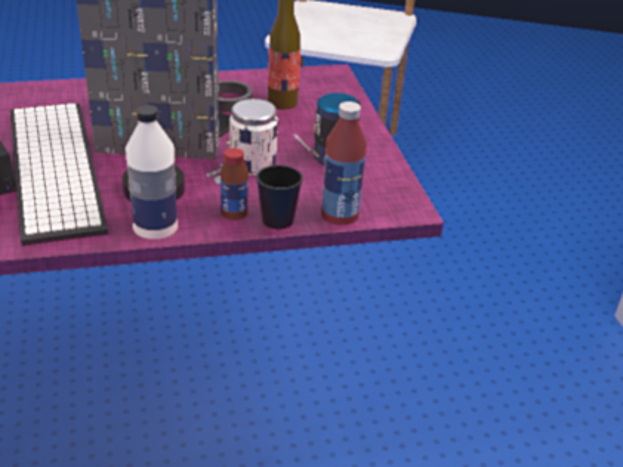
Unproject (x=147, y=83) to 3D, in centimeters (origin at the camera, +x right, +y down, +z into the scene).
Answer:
(-27.4, -24.9, 139.6)

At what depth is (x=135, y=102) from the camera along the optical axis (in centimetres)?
141.6

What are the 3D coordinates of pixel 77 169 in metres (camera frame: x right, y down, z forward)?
(-0.395, -0.109, 1.398)

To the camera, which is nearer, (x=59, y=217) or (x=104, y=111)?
(x=59, y=217)

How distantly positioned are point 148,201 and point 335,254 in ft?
4.550

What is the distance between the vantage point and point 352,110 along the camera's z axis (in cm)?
123.5

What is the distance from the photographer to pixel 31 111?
1.552 meters

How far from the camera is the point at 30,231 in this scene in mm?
1239

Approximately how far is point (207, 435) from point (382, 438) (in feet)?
1.373

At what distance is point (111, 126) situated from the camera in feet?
4.731

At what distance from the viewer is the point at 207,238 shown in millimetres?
1277

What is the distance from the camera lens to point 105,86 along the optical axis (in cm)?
140.0

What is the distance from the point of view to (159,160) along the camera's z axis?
1197 mm

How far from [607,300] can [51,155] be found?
1.704 metres

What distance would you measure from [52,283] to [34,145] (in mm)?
1019
